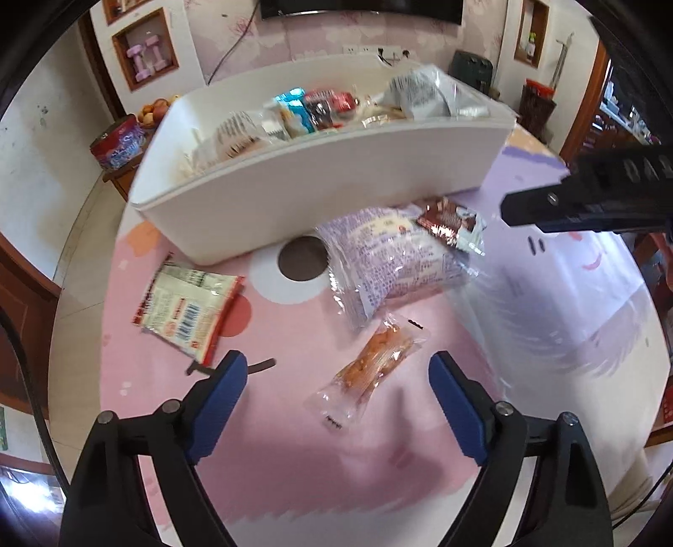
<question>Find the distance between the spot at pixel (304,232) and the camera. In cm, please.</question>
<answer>It's about 19.7 cm away.</answer>
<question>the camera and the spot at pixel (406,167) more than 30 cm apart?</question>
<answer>no</answer>
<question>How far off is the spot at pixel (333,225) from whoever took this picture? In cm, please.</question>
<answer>17.0 cm, roughly.</answer>
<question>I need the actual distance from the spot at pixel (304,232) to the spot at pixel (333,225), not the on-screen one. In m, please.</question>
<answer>0.035 m</answer>
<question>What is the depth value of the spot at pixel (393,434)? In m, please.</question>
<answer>0.131 m, roughly.</answer>
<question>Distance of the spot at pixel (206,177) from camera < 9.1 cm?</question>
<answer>no</answer>
